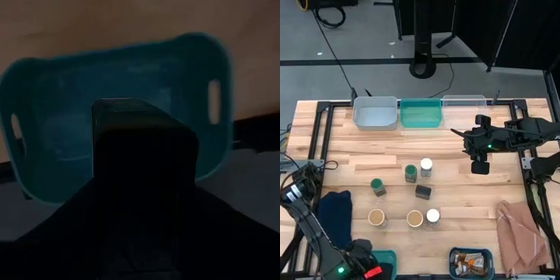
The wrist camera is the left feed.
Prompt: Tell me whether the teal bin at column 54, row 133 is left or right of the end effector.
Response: left

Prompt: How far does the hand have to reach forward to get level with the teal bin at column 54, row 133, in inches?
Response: 4 in

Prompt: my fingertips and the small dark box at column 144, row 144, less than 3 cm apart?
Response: no

